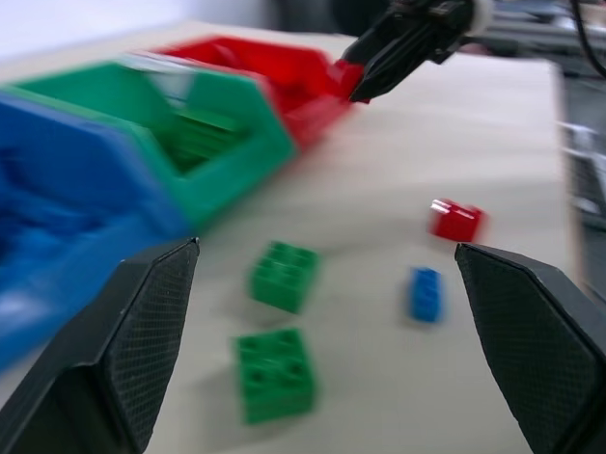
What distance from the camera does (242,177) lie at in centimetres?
25.2

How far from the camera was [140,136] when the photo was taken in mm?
203

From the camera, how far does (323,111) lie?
1.082 feet

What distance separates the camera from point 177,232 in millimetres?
208

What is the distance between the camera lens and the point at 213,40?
15.09 inches

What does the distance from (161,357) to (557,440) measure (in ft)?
0.24

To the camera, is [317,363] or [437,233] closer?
[317,363]

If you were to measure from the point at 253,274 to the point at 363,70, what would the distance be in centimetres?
18.2

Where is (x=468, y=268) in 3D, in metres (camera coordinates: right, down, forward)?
(0.043, 0.011, 0.098)

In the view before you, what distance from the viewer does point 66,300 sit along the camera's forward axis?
15.1 cm

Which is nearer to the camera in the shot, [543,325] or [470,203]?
[543,325]

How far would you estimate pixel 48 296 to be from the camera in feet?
0.48

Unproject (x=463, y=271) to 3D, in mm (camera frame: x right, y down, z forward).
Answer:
(43, 12, 101)

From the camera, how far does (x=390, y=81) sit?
0.28 meters

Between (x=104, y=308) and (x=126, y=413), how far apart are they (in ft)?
0.06

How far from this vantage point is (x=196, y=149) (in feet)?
0.99

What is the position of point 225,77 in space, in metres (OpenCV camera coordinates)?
(-0.057, -0.111, 0.281)

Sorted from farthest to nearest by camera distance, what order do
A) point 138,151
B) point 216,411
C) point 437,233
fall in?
point 437,233 > point 138,151 > point 216,411

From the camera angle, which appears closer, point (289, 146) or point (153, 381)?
point (153, 381)

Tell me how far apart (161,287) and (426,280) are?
16.8 centimetres

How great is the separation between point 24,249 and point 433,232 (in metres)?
0.25

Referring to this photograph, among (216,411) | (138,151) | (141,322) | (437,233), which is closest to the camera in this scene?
(141,322)

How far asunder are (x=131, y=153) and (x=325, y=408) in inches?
6.09
